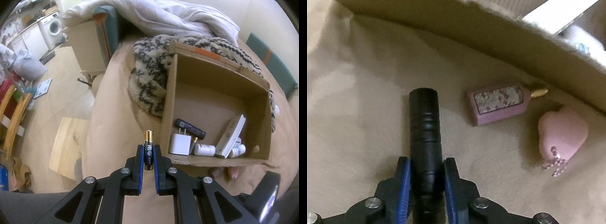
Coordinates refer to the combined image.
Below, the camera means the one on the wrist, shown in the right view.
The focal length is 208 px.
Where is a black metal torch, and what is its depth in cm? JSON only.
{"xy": [425, 134], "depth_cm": 11.9}
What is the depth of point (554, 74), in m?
0.112
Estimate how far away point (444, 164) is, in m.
0.115
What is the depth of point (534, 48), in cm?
8.7
